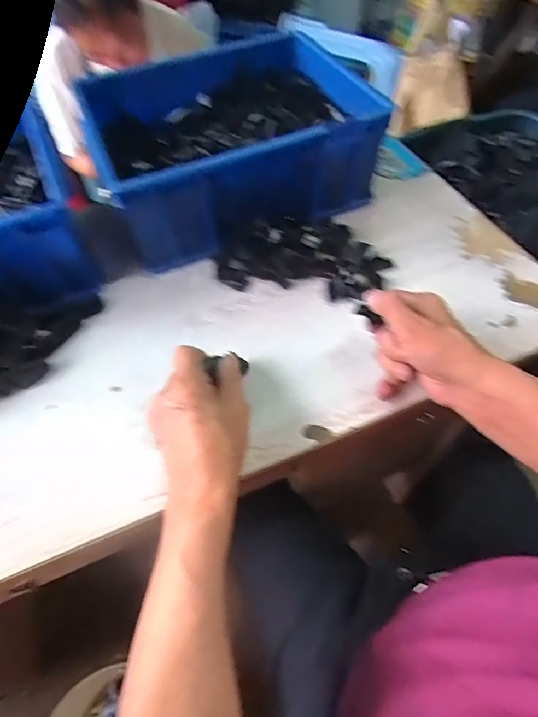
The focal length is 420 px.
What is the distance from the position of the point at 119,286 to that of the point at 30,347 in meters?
0.12

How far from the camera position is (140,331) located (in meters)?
0.48

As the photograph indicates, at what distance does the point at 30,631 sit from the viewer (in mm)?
989

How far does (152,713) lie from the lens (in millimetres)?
256

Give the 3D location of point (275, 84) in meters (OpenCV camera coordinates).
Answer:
(0.010, -0.389, 0.598)

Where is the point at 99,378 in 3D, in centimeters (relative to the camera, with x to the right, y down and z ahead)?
(-17.9, 2.2, 44.5)

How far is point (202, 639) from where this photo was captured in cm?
27.8

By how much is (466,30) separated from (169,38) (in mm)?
1405

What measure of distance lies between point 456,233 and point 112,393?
462 millimetres

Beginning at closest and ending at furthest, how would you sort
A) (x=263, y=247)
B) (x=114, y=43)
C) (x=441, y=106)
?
(x=263, y=247)
(x=114, y=43)
(x=441, y=106)

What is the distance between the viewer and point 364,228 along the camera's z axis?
21.46 inches

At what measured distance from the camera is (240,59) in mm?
593

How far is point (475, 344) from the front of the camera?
0.35 meters

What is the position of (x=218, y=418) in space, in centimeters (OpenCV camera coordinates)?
(-4.0, 4.8, 33.7)

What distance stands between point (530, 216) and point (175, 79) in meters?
0.56

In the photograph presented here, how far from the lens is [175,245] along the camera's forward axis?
0.50m

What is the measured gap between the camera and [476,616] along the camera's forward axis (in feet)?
1.00

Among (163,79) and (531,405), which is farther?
(163,79)

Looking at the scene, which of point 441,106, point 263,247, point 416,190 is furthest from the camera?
point 441,106

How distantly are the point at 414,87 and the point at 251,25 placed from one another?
0.90 m

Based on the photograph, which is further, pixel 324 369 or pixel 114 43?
pixel 114 43

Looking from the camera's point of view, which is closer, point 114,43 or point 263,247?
point 263,247

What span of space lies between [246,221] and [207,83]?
258 millimetres
